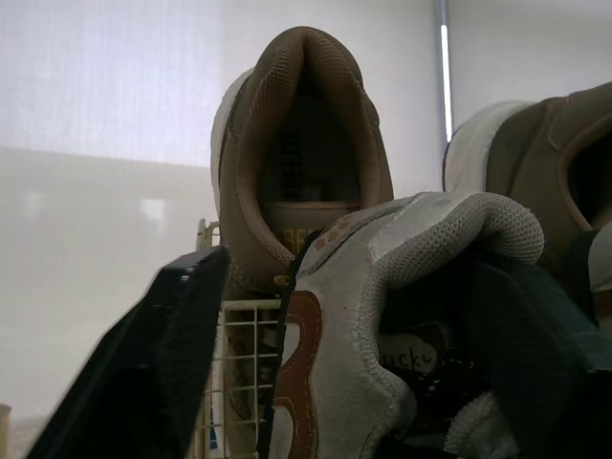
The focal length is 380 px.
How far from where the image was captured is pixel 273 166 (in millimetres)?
181

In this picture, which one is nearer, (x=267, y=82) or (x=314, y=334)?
(x=314, y=334)

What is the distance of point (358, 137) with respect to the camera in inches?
7.06

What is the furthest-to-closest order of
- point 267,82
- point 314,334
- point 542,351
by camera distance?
point 267,82
point 314,334
point 542,351

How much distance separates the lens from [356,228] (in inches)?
4.06

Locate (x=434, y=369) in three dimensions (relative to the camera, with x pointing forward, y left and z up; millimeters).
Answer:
(91, -31, -34)

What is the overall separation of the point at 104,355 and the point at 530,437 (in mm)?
78

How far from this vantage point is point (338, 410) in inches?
3.12

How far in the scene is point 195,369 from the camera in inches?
2.97

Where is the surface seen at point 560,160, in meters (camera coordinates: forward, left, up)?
(0.189, -0.129, 0.036)

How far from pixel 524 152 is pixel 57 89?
0.760 metres

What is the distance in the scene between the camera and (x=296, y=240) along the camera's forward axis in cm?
16.9

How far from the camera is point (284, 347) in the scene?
0.106 metres

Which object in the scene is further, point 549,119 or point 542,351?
point 549,119

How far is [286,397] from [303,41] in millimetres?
140

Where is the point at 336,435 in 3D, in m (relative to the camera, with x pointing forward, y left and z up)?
(0.079, -0.006, -0.043)

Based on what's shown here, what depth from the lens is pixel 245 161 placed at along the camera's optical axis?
0.543 ft

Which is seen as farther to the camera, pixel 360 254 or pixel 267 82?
pixel 267 82

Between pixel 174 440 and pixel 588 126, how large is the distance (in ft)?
0.720

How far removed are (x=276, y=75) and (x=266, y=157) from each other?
0.037 meters

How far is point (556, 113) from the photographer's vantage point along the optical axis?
7.73 inches

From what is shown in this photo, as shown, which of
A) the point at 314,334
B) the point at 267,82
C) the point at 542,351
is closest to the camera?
the point at 542,351

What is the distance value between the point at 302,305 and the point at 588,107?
0.603 ft
